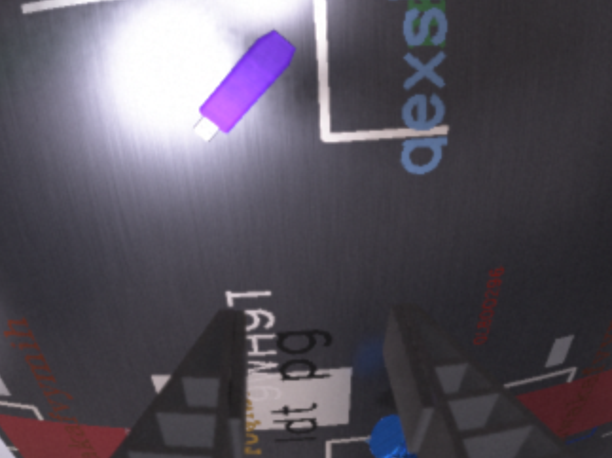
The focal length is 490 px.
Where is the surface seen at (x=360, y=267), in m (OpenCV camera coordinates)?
(0.024, 0.017, 0.215)

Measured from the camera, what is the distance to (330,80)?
0.169 meters

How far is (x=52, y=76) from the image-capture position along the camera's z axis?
0.159 metres

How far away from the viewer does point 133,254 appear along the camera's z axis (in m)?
0.204

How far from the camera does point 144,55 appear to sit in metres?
0.158

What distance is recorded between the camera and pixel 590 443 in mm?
346

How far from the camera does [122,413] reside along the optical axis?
0.266m

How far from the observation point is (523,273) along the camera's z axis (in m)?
0.227

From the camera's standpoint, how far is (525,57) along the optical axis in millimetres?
169

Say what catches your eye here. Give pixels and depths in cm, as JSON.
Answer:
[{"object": "plug", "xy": [245, 84], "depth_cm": 16.2}]
